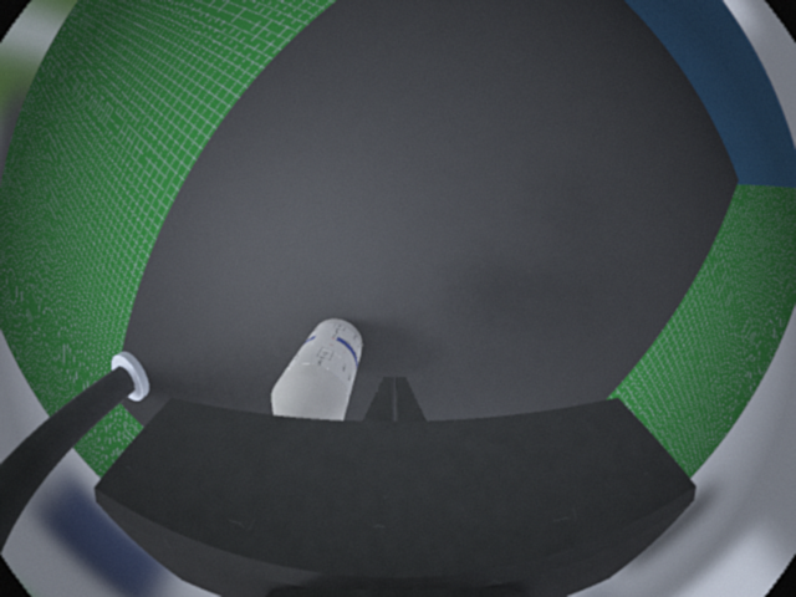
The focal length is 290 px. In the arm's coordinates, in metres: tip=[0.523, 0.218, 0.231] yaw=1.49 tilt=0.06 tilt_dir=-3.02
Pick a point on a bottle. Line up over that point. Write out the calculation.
Bottle: at (320, 373)
Where the gripper would land: (396, 287)
Error right in the picture ≈ -0.058 m
Error up in the picture ≈ -0.040 m
Picture right, in the arm's axes = (cos(yaw), sin(yaw)) = (cos(1.49), sin(1.49)) = (0.081, 0.997)
Picture up, in the arm's axes = (-sin(yaw), cos(yaw)) = (-0.997, 0.081)
Move = error right × picture right + error up × picture up = -0.058 × (0.081, 0.997) + (-0.040) × (-0.997, 0.081) = (0.035, -0.061) m
Target = tip + move = (0.523, 0.218) + (0.035, -0.061) = (0.558, 0.157) m
Length of the move = √(0.035² + (-0.061)²) = 0.070 m
Lined up already (within 0.02 m)? 0.070 ≥ 0.02, so no
